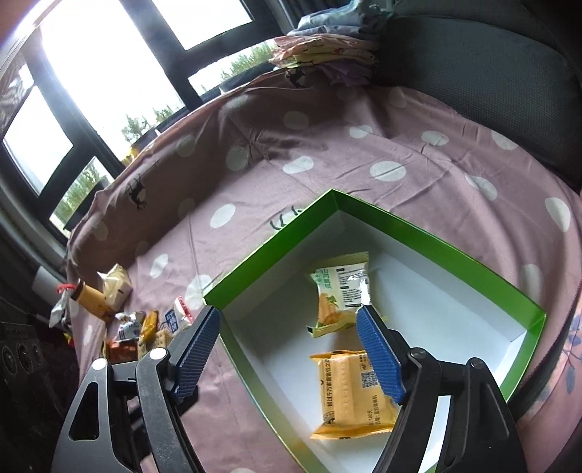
spatial distance the spot at column 240, row 274 to the spot at column 267, row 231 (cm)	15
the spot at column 240, row 274 depth from viewpoint (cm)	26
the spot at column 267, row 231 camera range (cm)	39
depth to the spot at column 157, row 282 (cm)	45
